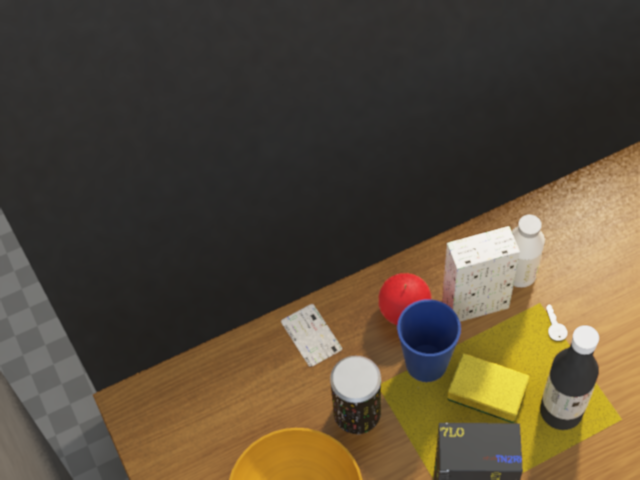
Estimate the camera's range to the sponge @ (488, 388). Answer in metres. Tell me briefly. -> The camera is 1.65 meters from the sponge @ (488, 388).
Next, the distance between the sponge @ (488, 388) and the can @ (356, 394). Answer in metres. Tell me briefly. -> About 0.21 meters apart.
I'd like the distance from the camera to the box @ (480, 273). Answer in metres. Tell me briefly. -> The box @ (480, 273) sits about 1.62 meters away.
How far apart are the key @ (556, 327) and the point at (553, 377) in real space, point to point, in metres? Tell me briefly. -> Around 0.19 meters.
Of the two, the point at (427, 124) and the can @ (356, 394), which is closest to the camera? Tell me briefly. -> Closer: the can @ (356, 394)
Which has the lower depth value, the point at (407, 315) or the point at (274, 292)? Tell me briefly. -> I'd say the point at (407, 315).
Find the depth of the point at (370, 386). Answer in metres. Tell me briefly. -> 1.56 meters.
